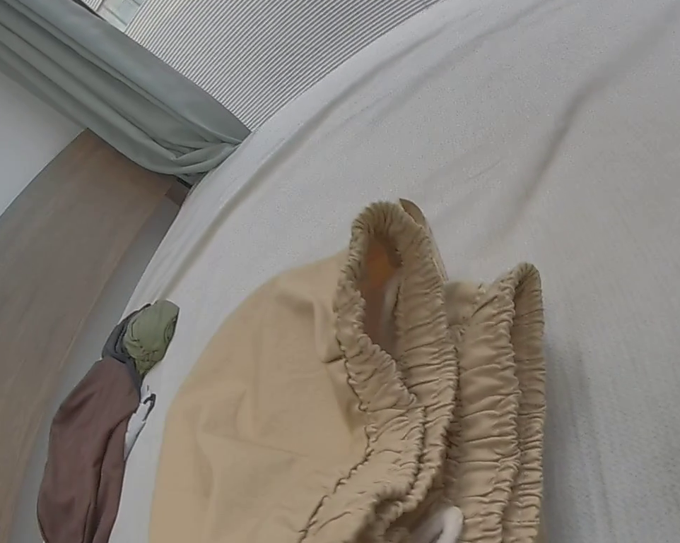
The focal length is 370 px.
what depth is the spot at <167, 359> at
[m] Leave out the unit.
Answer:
0.486
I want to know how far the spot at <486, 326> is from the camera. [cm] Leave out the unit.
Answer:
11.5
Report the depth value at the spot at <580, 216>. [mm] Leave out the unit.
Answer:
157
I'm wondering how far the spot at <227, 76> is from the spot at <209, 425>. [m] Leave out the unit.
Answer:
1.371
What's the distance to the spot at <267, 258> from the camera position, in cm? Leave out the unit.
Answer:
40.2
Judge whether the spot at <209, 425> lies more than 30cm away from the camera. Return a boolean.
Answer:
false
